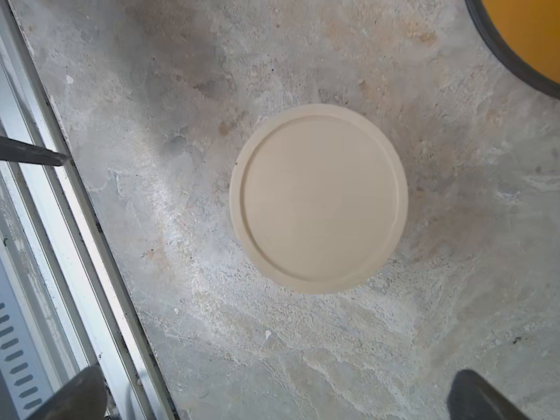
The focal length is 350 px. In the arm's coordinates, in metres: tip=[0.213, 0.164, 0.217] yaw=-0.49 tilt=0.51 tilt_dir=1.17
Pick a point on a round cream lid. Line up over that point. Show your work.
Round cream lid: at (317, 196)
Going straight down, the gripper lands at: (293, 255)
Offset right in the picture ≈ 0.014 m
Offset up in the picture ≈ 0.047 m
Picture right, in the arm's axes = (cos(yaw), sin(yaw)) = (cos(-0.49), sin(-0.49)) = (0.882, -0.471)
Picture up, in the arm's axes = (-sin(yaw), cos(yaw)) = (0.471, 0.882)
Move = offset right * picture right + offset up * picture up = 0.014 * (0.882, -0.471) + 0.047 * (0.471, 0.882) = (0.034, 0.035) m
New position = tip + move = (0.213, 0.164) + (0.034, 0.035) = (0.247, 0.199) m
Length of the move = sqrt(0.034^2 + 0.035^2) = 0.049 m
Lined up already (within 0.02 m)? 0.049 >= 0.02, so no
